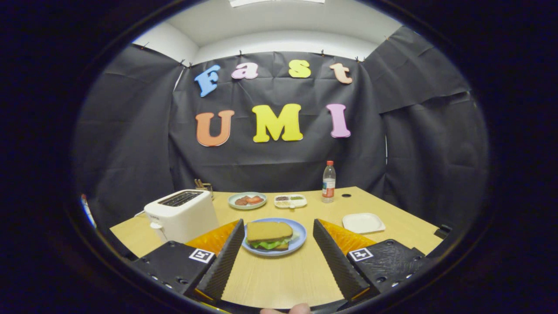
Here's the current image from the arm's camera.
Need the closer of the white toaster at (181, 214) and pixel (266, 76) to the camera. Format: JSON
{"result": "white toaster at (181, 214)"}

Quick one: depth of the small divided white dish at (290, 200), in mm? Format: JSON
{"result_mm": 677}

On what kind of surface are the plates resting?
A light wooden table

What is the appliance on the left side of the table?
A white toaster

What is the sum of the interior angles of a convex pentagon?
540 degrees

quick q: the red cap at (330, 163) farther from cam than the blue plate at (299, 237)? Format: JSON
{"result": true}

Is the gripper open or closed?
Open

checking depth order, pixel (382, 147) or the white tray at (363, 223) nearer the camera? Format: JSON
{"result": "white tray at (363, 223)"}

